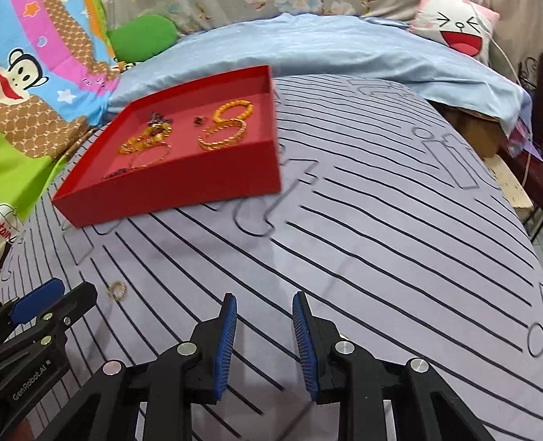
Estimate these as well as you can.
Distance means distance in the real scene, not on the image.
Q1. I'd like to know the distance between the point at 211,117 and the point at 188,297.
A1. 26.2 centimeters.

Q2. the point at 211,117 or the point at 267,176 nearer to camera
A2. The point at 267,176.

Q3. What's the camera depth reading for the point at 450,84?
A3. 39.9 centimeters.

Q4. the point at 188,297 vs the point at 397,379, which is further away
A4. The point at 188,297.

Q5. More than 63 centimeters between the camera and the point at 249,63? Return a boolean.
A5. False

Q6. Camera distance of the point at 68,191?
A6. 21.3 centimeters.

